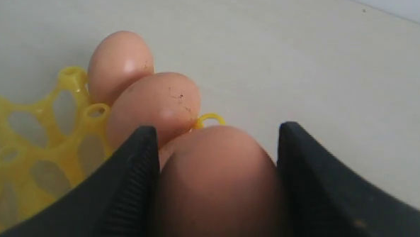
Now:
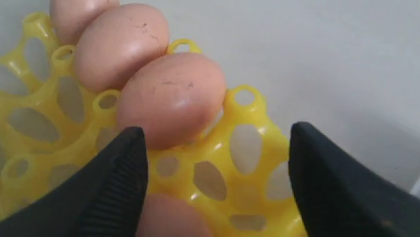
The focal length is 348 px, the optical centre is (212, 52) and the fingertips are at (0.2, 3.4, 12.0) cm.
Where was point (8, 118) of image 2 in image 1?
[29, 169]
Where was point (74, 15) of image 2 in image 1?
[112, 76]
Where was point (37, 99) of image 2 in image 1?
[58, 154]
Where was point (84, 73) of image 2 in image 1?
[115, 135]
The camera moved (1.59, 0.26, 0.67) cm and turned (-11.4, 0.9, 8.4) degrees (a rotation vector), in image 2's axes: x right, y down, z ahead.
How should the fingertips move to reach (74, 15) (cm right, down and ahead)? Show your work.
Match in image 1: (112, 76)
Lens distortion: small
Without the rotation = (112, 76) rotated by (11.4, -0.9, -8.4) degrees = (105, 22)
Shift in x = 105 − 74 = 31 px
Pixels from centre = 105 − 212 = -107 px
Depth = (focal length × move right − pixels from centre × move ahead) / shift = (348 × 1.59 − (-107) × 0.67) / 31 = (553.32 − (-71.69)) / 31 = 625.01 / 31 = 20.2 cm
Right of the camera = (x − centre x) × depth / focal length = (74 − 212) × 20.2 / 348 = -8.0 cm
Down from the camera = (y − centre y) × depth / focal length = (15 − 52) × 20.2 / 348 = -2.1 cm
Offset = (right, down, depth) − fingertips = (-8.0, -2.1, 20.2) − (0.2, 3.4, 12.0) = (-8.2, -5.5, 8.2) cm
Between the fingers? no
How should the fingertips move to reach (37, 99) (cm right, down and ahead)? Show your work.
Match in image 1: (58, 154)
Lens distortion: small
Without the rotation = (58, 154) rotated by (11.4, -0.9, -8.4) degrees = (69, 103)
Shift in x = 69 − 37 = 32 px
Pixels from centre = 69 − 212 = -143 px
Depth = (focal length × move right − pixels from centre × move ahead) / shift = (348 × 1.59 − (-143) × 0.67) / 32 = (553.32 − (-95.81)) / 32 = 649.13 / 32 = 20.3 cm
Right of the camera = (x − centre x) × depth / focal length = (37 − 212) × 20.3 / 348 = -10.2 cm
Down from the camera = (y − centre y) × depth / focal length = (99 − 52) × 20.3 / 348 = 2.7 cm
Offset = (right, down, depth) − fingertips = (-10.2, 2.7, 20.3) − (0.2, 3.4, 12.0) = (-10.4, -0.7, 8.3) cm
Between the fingers? no
